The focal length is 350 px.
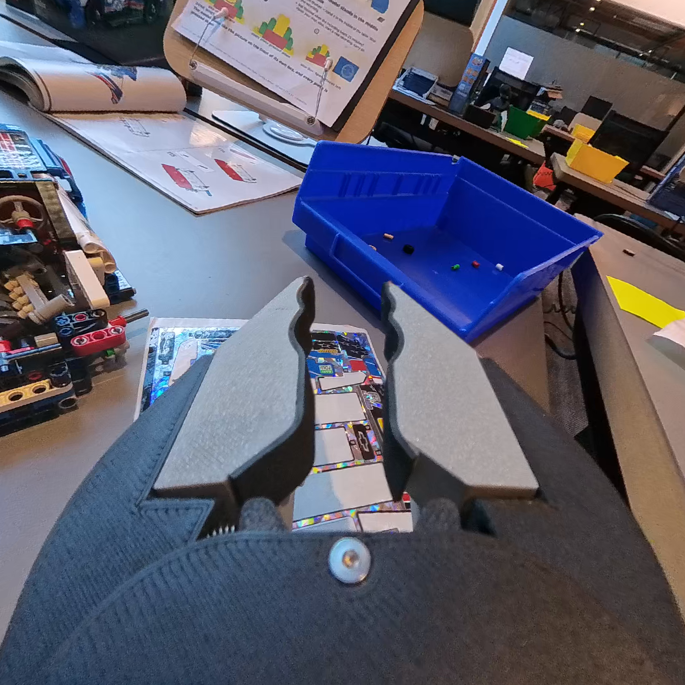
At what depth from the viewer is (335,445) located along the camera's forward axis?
212mm

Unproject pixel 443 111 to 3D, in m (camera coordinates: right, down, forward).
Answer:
(0.435, -0.987, 1.420)

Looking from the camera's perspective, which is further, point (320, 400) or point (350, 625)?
point (320, 400)

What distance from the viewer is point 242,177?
1.434ft

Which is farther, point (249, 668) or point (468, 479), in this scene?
point (468, 479)

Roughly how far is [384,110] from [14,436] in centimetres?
198.0

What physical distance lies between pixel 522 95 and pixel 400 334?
3.790 metres

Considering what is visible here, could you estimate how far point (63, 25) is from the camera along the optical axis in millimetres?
642

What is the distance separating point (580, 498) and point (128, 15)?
0.874 meters

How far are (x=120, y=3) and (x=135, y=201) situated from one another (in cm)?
53.3

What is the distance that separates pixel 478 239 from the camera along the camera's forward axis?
19.40 inches

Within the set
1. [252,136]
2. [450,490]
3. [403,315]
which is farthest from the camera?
[252,136]

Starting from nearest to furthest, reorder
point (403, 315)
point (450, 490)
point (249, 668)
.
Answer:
1. point (249, 668)
2. point (450, 490)
3. point (403, 315)

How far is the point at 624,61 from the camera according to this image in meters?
4.363

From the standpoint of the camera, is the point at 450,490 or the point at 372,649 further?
the point at 450,490

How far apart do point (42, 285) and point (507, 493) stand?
267mm

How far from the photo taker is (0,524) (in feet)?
0.471

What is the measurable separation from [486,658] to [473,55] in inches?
76.79

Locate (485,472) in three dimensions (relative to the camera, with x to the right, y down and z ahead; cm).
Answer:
(2.7, 2.4, 6.7)

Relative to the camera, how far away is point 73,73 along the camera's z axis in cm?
39.7

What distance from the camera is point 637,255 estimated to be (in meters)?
0.454

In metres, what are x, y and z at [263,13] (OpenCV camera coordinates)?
(-0.111, -0.466, 0.468)

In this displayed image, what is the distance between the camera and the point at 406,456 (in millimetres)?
71
